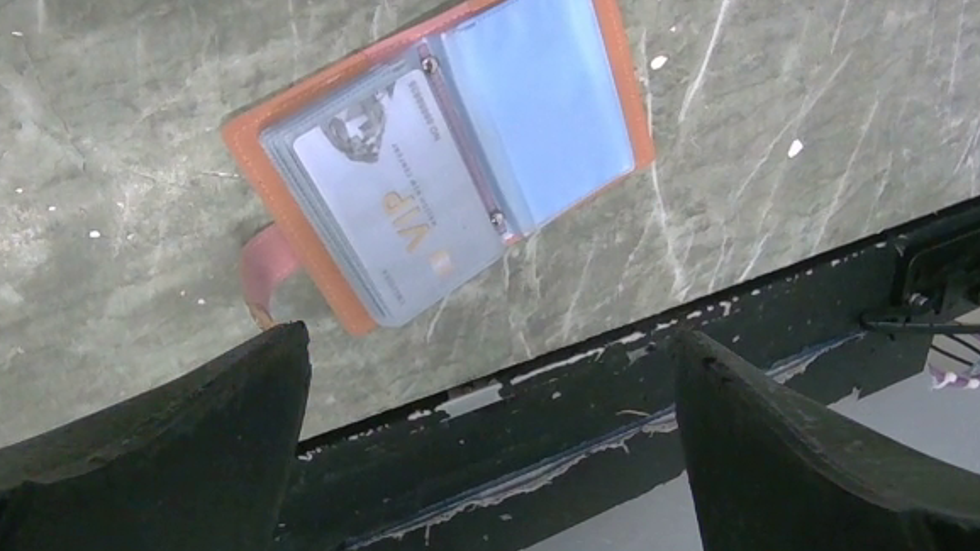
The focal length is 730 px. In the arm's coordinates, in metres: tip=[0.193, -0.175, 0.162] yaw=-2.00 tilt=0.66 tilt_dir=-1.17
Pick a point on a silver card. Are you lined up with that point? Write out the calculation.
Silver card: pixel (378, 156)
Spot straight below the gripper: (326, 166)
Error right in the picture ≈ 0.020 m
Error up in the picture ≈ 0.000 m
Picture right, in the arm's axes = (cos(yaw), sin(yaw)) = (cos(-2.00), sin(-2.00)) = (-0.416, -0.909)
Picture up, in the arm's axes = (-sin(yaw), cos(yaw)) = (0.909, -0.416)
Move = error right × picture right + error up × picture up = 0.020 × (-0.416, -0.909) + 0.000 × (0.909, -0.416) = (-0.008, -0.018) m
New position = tip + move = (0.193, -0.175) + (-0.008, -0.018) = (0.185, -0.193) m
Length of the move = √((-0.008)² + (-0.018)²) = 0.01970 m
Lined up (within 0.02 m)? 0.01970 < 0.02, so yes
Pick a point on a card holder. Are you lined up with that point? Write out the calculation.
Card holder: pixel (458, 133)
Spot straight below the gripper: (326, 166)
Error right in the picture ≈ 0.053 m
Error up in the picture ≈ 0.004 m
Picture right, in the arm's axes = (cos(yaw), sin(yaw)) = (cos(-2.00), sin(-2.00)) = (-0.416, -0.909)
Picture up, in the arm's axes = (-sin(yaw), cos(yaw)) = (0.909, -0.416)
Move = error right × picture right + error up × picture up = 0.053 × (-0.416, -0.909) + 0.004 × (0.909, -0.416) = (-0.018, -0.050) m
New position = tip + move = (0.193, -0.175) + (-0.018, -0.050) = (0.175, -0.225) m
Length of the move = √((-0.018)² + (-0.050)²) = 0.053 m
Lined up (within 0.02 m)? 0.053 ≥ 0.02, so no
